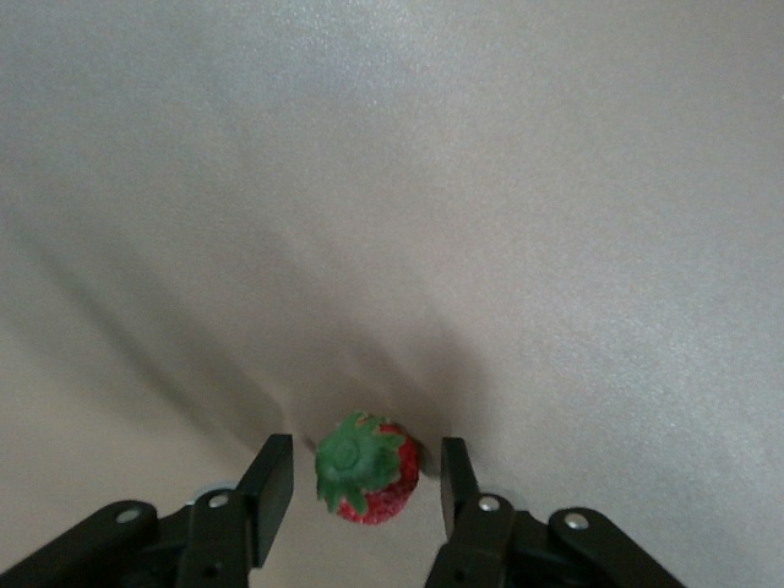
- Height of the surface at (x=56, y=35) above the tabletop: 0.0 centimetres
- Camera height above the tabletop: 14.6 centimetres
